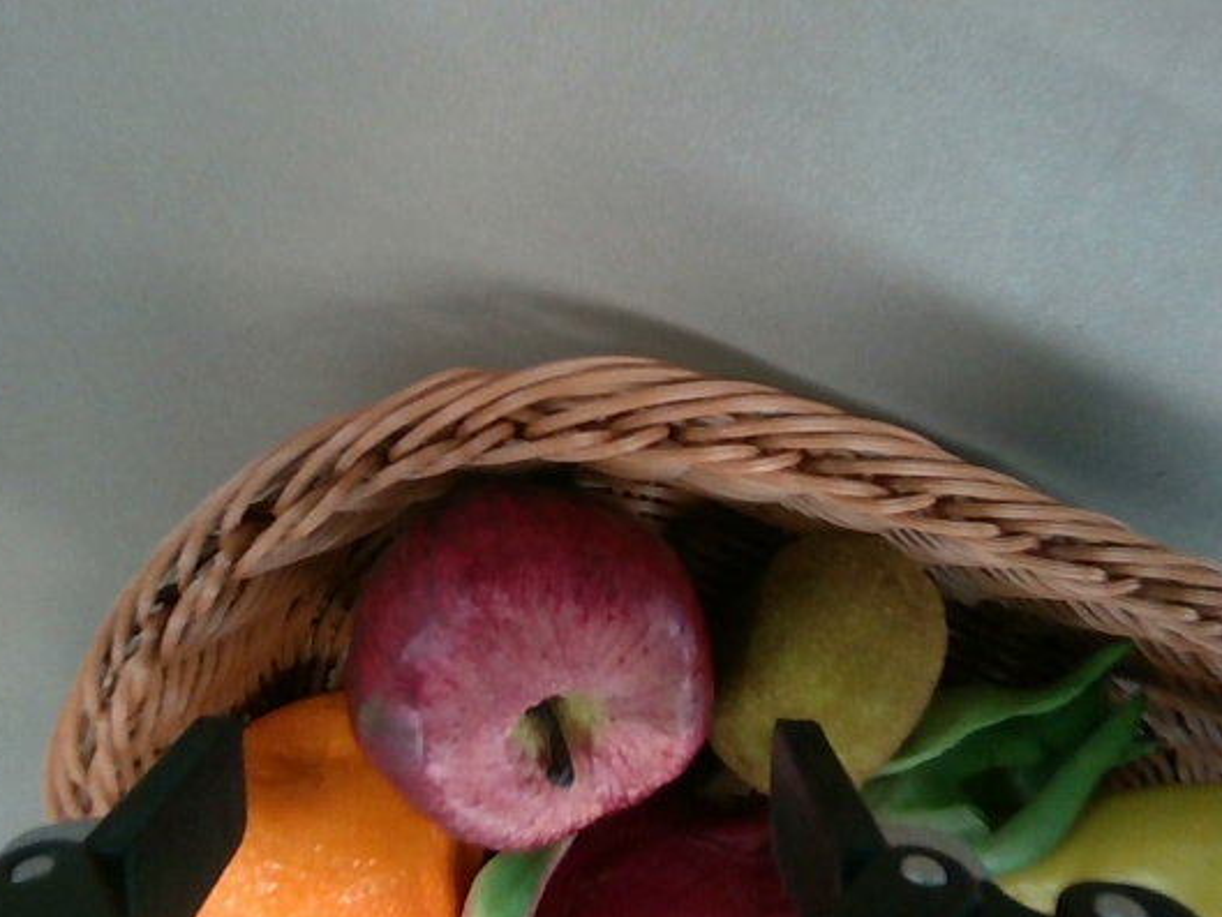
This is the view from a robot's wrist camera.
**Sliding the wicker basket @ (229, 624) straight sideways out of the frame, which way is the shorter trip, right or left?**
left

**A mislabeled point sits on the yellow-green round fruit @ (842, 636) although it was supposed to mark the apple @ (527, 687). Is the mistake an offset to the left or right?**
right

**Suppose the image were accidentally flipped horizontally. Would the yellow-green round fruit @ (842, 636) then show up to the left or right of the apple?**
left

